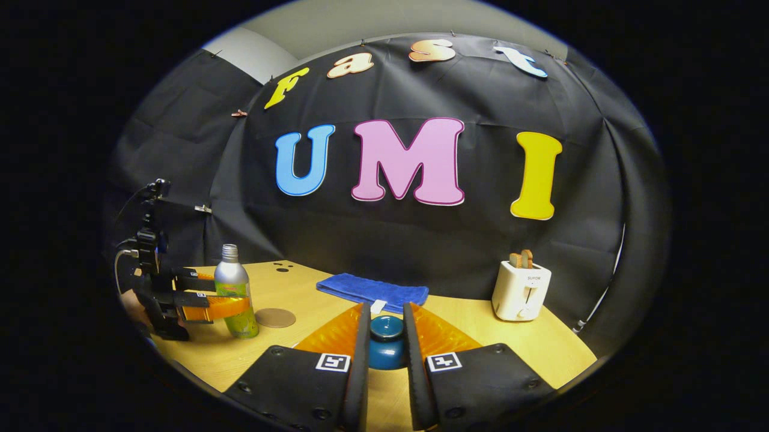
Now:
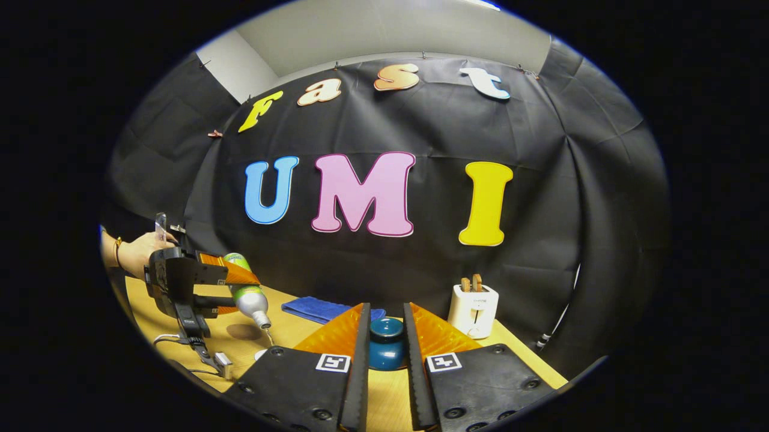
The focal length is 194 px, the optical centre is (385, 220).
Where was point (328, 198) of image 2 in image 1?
[370, 164]
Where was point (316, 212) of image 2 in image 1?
[357, 179]
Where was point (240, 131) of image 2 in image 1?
[266, 107]
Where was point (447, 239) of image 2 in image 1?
[498, 210]
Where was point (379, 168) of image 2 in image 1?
[426, 133]
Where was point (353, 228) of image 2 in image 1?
[398, 196]
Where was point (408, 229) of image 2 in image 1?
[458, 197]
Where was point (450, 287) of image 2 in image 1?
[496, 264]
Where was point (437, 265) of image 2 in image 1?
[485, 239]
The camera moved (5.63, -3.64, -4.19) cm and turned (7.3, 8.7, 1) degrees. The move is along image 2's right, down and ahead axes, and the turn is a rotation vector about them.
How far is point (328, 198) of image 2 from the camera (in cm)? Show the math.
Same point in image 1: (370, 164)
Lens distortion: too large to triangulate
Depth by eye ≈ 66.0 cm
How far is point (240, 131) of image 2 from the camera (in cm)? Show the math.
Same point in image 1: (266, 107)
Lens distortion: too large to triangulate
Depth by eye ≈ 91.8 cm
